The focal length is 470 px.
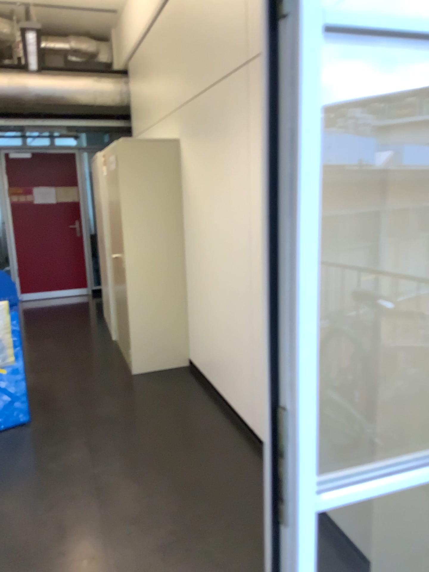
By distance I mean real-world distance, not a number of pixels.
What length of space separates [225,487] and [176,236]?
212cm

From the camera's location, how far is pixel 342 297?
6.06 ft

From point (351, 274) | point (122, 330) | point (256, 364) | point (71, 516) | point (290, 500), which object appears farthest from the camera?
point (122, 330)

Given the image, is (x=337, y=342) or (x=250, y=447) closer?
(x=337, y=342)

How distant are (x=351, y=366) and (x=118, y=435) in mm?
1676

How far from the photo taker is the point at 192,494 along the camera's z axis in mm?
2312

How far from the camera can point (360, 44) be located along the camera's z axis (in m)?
0.94

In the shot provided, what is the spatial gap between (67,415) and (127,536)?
51.3 inches

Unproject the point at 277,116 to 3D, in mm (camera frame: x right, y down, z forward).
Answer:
(99, -255, 728)

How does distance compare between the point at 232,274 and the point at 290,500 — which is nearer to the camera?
the point at 290,500

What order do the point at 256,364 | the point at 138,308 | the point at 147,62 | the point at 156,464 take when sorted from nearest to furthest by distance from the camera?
the point at 156,464 < the point at 256,364 < the point at 138,308 < the point at 147,62

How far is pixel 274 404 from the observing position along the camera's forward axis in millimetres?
814

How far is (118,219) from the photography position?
3975 mm

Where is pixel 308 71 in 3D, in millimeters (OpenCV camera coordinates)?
(137, -302, 676)

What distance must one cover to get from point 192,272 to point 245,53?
1.84m

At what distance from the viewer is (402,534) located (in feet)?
5.11

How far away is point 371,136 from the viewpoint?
5.23 feet

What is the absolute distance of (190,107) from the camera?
3.48 meters

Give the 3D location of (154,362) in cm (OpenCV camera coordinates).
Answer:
(-51, 70, 397)

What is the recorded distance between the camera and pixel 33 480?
2467 mm

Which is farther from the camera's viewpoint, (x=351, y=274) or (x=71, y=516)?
(x=71, y=516)

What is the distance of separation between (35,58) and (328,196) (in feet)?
10.3

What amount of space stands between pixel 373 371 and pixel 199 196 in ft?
7.02
